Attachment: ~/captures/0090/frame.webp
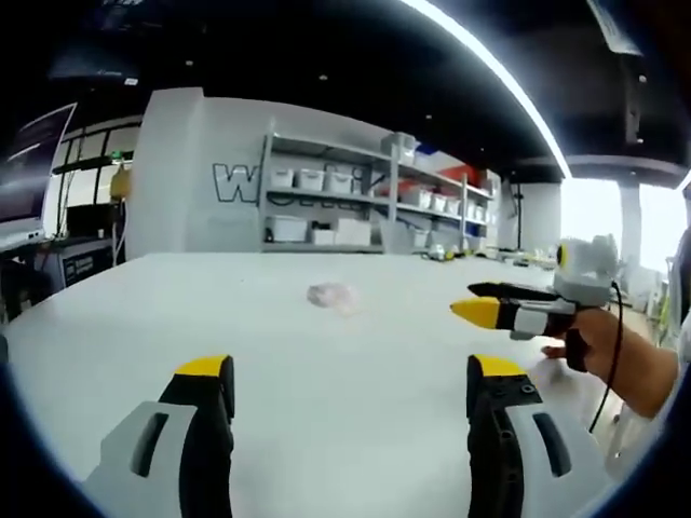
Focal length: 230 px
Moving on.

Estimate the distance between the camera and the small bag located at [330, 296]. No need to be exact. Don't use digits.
forty-two centimetres
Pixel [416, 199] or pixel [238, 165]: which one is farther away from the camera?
pixel [416, 199]
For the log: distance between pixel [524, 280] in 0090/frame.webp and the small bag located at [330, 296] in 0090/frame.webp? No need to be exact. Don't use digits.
eighty-one centimetres
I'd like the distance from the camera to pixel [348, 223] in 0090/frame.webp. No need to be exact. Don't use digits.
two hundred seventy-eight centimetres
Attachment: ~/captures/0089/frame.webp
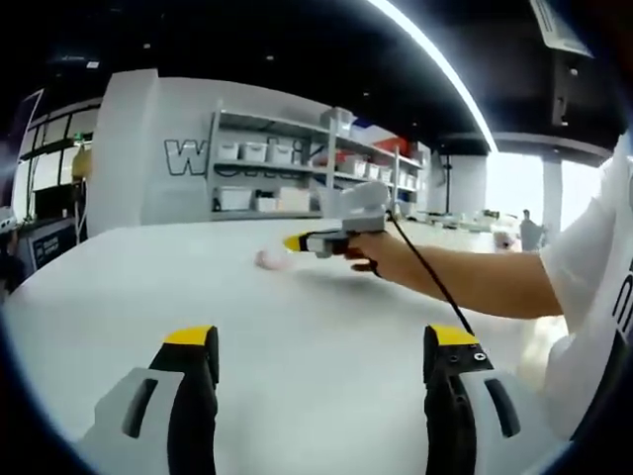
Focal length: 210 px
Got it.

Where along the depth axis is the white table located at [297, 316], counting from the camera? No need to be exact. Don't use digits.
twenty-four centimetres
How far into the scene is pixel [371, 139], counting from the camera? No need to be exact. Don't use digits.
four hundred thirty centimetres
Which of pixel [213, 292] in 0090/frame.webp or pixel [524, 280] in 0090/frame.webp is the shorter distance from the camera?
pixel [213, 292] in 0090/frame.webp
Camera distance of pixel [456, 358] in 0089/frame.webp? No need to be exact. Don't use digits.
seven centimetres
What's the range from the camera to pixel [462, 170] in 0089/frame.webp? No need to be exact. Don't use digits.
four hundred thirty-one centimetres
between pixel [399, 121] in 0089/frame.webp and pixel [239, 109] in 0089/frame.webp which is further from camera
pixel [399, 121] in 0089/frame.webp
